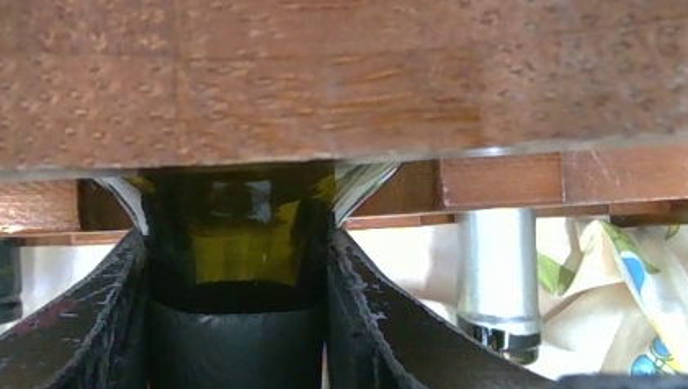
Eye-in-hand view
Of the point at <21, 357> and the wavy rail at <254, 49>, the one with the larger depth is the point at <21, 357>.
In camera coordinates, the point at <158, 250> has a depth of 106mm.
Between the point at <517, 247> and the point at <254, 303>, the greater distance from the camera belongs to the point at <517, 247>.
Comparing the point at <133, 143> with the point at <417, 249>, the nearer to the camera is the point at <133, 143>.
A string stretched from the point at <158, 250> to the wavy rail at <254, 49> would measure 63mm.
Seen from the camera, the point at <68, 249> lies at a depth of 273mm.
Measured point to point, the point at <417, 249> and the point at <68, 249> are 139mm apart.
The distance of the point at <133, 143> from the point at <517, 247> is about 222mm.
